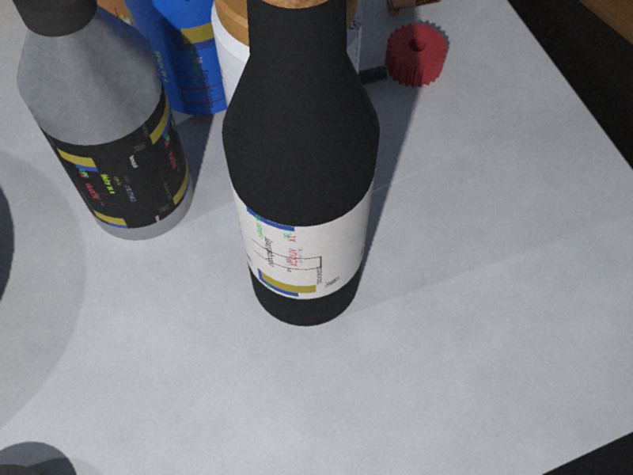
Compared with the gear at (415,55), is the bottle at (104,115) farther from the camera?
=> no
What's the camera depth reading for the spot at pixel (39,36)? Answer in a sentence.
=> From the lens, the spot at pixel (39,36) is about 277 mm away.
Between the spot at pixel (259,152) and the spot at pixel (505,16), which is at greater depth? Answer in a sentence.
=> When the spot at pixel (259,152) and the spot at pixel (505,16) are compared by camera distance, the farther is the spot at pixel (505,16).
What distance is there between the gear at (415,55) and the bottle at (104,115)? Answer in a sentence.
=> The gear at (415,55) and the bottle at (104,115) are 214 mm apart.
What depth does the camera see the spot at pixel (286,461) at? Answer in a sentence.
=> The camera depth at the spot at pixel (286,461) is 341 mm.
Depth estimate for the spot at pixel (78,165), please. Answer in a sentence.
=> The spot at pixel (78,165) sits 328 mm from the camera.
